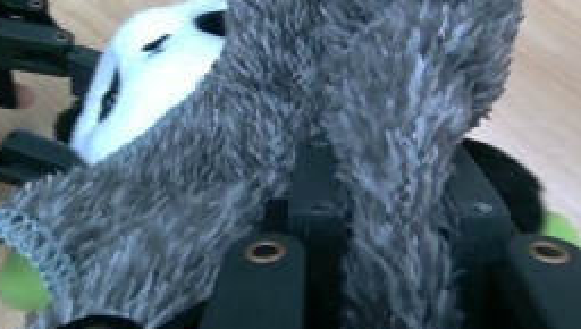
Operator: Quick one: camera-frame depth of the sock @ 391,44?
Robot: around 8.5 cm
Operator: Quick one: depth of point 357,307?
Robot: around 7.7 cm
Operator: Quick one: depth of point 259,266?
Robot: around 6.9 cm
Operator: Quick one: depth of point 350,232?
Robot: around 8.0 cm
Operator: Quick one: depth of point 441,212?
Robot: around 7.8 cm
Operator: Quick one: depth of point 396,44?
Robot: around 8.5 cm
